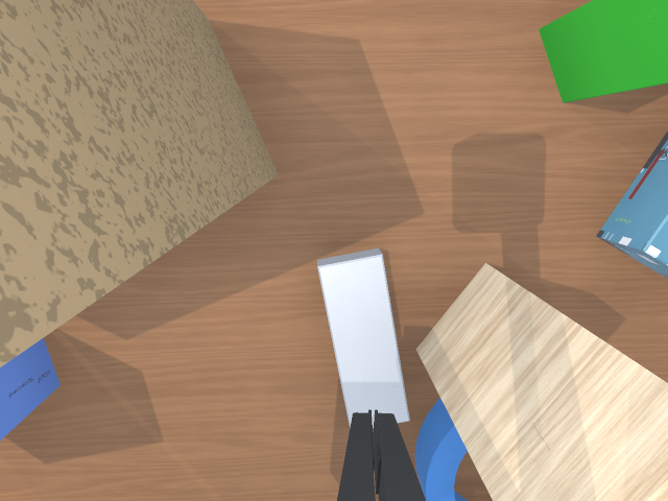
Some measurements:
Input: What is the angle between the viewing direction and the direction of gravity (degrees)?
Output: 13°
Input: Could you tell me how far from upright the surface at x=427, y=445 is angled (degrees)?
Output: 0°
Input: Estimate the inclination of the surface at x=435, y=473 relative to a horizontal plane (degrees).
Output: 0°
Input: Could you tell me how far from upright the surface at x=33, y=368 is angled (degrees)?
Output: 0°
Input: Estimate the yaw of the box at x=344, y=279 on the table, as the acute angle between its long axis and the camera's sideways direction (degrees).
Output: 79°
